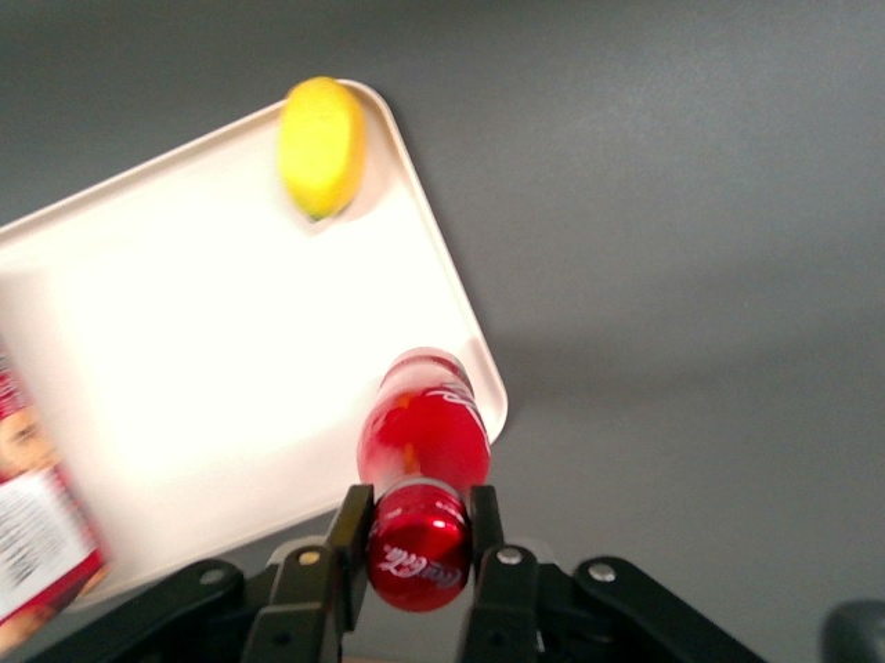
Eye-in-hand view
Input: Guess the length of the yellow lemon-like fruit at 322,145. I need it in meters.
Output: 0.081 m.
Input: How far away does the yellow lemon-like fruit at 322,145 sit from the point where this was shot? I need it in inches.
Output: 11.8 in.
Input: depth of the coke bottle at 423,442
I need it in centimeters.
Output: 16.2 cm.
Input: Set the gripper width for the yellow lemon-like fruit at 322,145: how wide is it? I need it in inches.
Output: 2.0 in.
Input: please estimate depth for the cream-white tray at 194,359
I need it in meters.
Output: 0.350 m.
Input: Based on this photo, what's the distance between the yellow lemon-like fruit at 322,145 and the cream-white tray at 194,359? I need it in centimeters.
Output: 16.5 cm.
